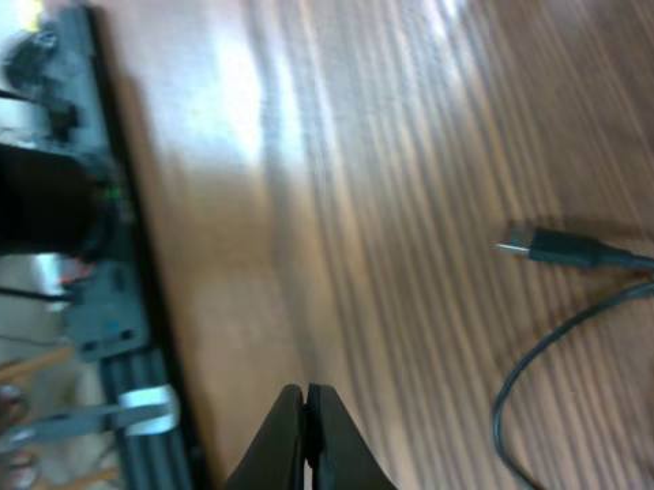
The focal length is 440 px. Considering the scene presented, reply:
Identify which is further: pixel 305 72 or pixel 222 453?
pixel 222 453

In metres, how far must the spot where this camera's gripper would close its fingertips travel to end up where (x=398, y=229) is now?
0.146

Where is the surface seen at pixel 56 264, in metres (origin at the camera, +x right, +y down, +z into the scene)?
(-0.164, 0.012, 0.261)

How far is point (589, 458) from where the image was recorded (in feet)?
0.640

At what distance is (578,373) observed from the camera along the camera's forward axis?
0.645 feet

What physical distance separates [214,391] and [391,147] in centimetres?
18.2

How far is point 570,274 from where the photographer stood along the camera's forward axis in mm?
198

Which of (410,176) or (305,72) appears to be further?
(305,72)

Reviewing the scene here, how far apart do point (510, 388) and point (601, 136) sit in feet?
0.390

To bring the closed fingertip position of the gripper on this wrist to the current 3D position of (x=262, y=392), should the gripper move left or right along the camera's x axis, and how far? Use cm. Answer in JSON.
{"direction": "left", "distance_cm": 3.5}

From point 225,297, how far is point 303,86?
5.26 inches

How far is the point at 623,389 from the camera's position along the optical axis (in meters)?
0.190

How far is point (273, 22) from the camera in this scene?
25.7 centimetres

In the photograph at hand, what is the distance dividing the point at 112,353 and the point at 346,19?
23.9 centimetres

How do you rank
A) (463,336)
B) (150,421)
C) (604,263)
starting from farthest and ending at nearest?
(150,421) → (463,336) → (604,263)

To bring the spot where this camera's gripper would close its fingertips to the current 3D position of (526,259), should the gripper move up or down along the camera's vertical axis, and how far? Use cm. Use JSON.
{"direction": "up", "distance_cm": 2.8}

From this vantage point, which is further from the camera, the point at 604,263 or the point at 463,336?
the point at 463,336

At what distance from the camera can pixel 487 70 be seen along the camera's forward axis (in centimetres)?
21.1

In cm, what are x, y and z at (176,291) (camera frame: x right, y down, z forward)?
(-9.9, 3.1, 28.6)

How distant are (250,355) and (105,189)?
0.458ft

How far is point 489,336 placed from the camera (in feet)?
0.693

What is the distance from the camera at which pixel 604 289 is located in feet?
0.634

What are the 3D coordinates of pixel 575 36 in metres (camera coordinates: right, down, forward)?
(0.110, -0.092, 0.197)

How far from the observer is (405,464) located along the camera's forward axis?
0.227 meters

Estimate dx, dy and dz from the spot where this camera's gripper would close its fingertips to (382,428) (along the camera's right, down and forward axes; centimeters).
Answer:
(3.2, 6.1, 13.7)

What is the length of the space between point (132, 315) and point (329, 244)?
0.420 feet

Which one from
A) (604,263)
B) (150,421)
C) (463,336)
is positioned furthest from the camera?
(150,421)
